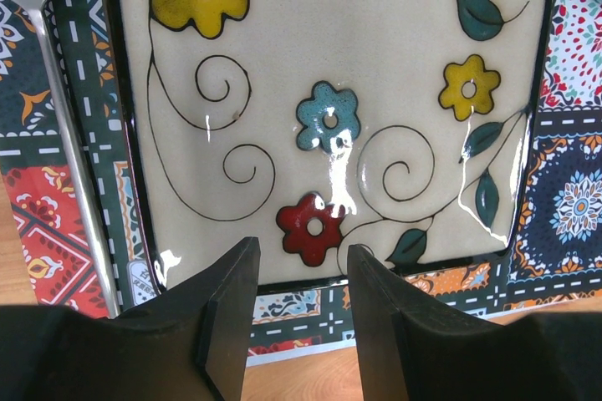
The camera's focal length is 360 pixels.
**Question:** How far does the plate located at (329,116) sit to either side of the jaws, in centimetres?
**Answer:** Roughly 1.3 centimetres to the right for the plate located at (329,116).

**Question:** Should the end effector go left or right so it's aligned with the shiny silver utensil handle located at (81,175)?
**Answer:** The answer is left.

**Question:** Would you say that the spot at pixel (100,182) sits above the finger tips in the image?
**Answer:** Yes.

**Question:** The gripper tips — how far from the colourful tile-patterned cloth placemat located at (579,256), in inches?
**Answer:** It's 9.0 inches.

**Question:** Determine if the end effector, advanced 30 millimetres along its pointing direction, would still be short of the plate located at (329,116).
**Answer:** yes

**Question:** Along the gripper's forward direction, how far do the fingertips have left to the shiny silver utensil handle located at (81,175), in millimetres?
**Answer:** Looks like 37 millimetres.

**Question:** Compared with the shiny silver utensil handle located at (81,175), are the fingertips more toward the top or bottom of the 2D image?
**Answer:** The fingertips are nearer the bottom of the 2D image than the shiny silver utensil handle located at (81,175).

